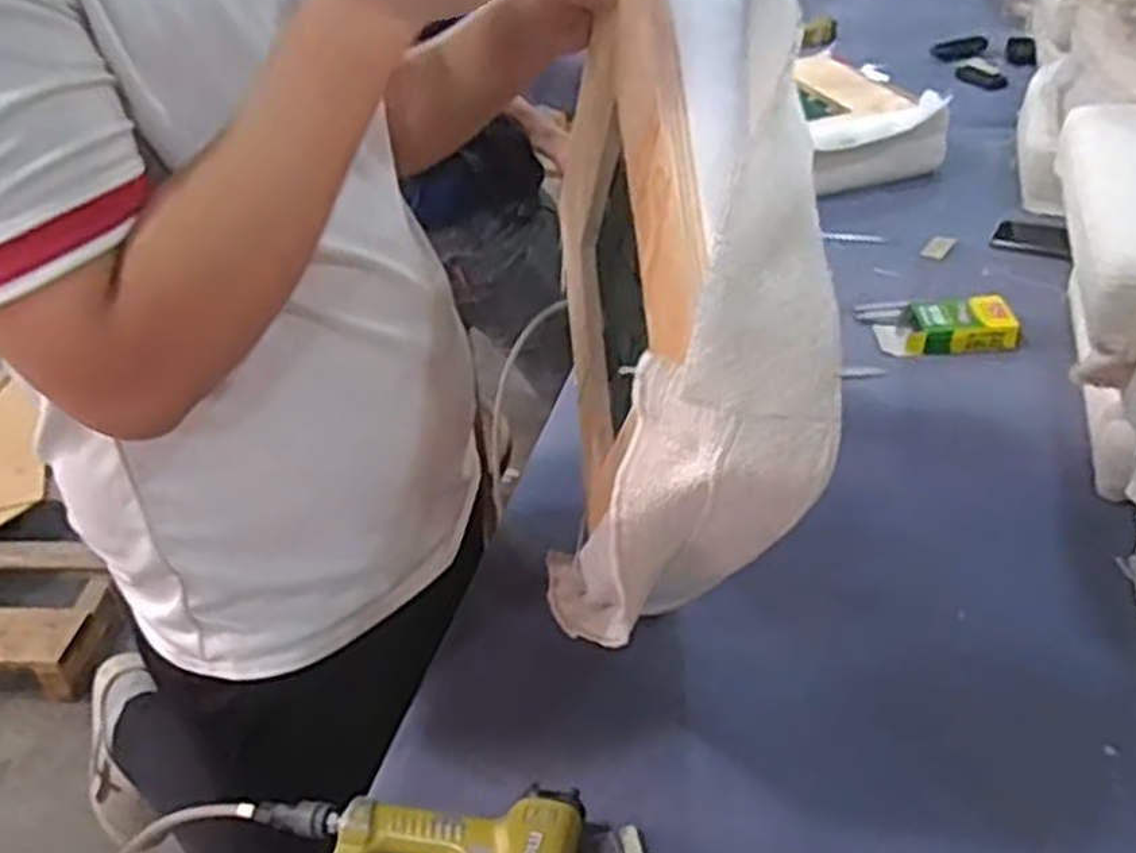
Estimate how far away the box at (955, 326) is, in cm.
120.3
